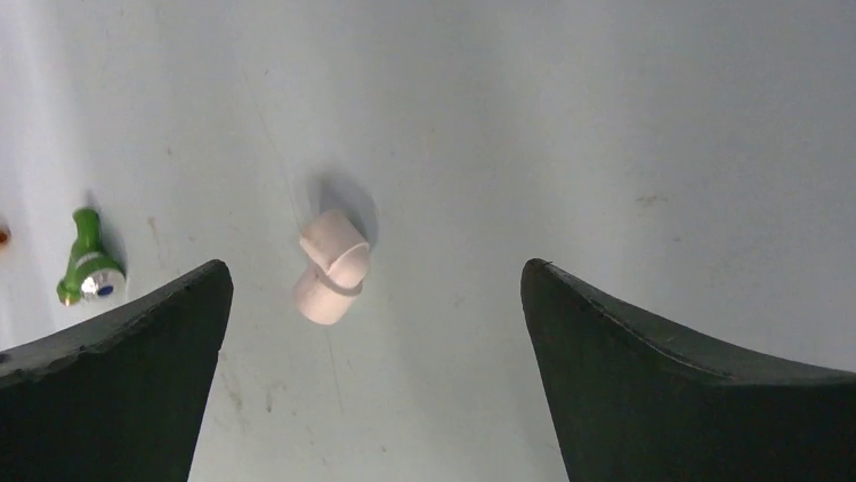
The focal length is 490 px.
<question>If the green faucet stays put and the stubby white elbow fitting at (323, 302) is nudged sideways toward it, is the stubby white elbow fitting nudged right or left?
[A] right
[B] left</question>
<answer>B</answer>
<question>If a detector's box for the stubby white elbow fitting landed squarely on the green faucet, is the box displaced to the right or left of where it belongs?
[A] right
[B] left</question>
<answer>B</answer>
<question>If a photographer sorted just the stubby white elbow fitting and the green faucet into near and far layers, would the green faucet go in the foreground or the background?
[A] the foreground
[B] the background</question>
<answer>B</answer>
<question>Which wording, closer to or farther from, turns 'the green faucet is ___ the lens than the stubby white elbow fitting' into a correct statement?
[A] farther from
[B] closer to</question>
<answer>A</answer>
